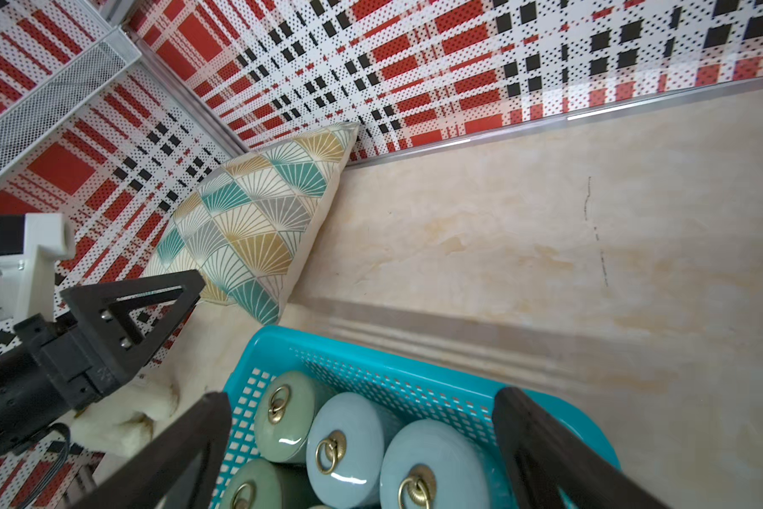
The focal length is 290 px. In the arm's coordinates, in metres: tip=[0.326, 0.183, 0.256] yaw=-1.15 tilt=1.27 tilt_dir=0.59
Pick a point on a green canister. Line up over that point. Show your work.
Green canister: pixel (295, 396)
Where the gripper would land: (469, 478)
Offset right in the picture ~ -0.160 m
Offset up in the picture ~ 0.073 m
Picture right, in the arm's axes = (cos(yaw), sin(yaw)) = (cos(-1.15), sin(-1.15)) = (0.408, -0.913)
Picture up, in the arm's axes = (-sin(yaw), cos(yaw)) = (0.913, 0.408)
Move = offset right * picture right + offset up * picture up = -0.160 * (0.408, -0.913) + 0.073 * (0.913, 0.408) = (0.001, 0.176) m
Target = tip + move = (0.326, 0.183) + (0.001, 0.176) = (0.327, 0.359) m
Distance to move = sqrt(0.001**2 + 0.176**2) = 0.176 m
Already lined up (within 0.02 m)? 0.176 >= 0.02, so no
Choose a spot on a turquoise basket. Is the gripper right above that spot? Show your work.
Turquoise basket: pixel (425, 391)
Where the gripper would land: (469, 478)
Offset right in the picture ~ -0.024 m
Offset up in the picture ~ 0.058 m
Picture right, in the arm's axes = (cos(yaw), sin(yaw)) = (cos(-1.15), sin(-1.15)) = (0.408, -0.913)
Picture up, in the arm's axes = (-sin(yaw), cos(yaw)) = (0.913, 0.408)
Move = offset right * picture right + offset up * picture up = -0.024 * (0.408, -0.913) + 0.058 * (0.913, 0.408) = (0.043, 0.046) m
Target = tip + move = (0.326, 0.183) + (0.043, 0.046) = (0.369, 0.229) m
Distance to move = sqrt(0.043**2 + 0.046**2) = 0.063 m
Lined up (within 0.02 m)? 0.063 >= 0.02, so no
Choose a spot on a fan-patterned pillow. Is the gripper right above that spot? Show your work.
Fan-patterned pillow: pixel (241, 230)
Where the gripper would land: (469, 478)
Offset right in the picture ~ -0.267 m
Offset up in the picture ~ 0.308 m
Picture right, in the arm's axes = (cos(yaw), sin(yaw)) = (cos(-1.15), sin(-1.15)) = (0.408, -0.913)
Picture up, in the arm's axes = (-sin(yaw), cos(yaw)) = (0.913, 0.408)
Move = offset right * picture right + offset up * picture up = -0.267 * (0.408, -0.913) + 0.308 * (0.913, 0.408) = (0.172, 0.369) m
Target = tip + move = (0.326, 0.183) + (0.172, 0.369) = (0.498, 0.552) m
Distance to move = sqrt(0.172**2 + 0.369**2) = 0.407 m
Lined up (within 0.02 m)? 0.407 >= 0.02, so no
